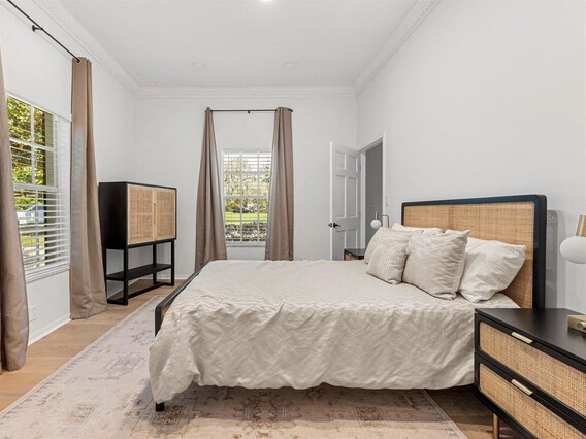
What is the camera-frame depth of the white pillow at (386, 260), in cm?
230.3
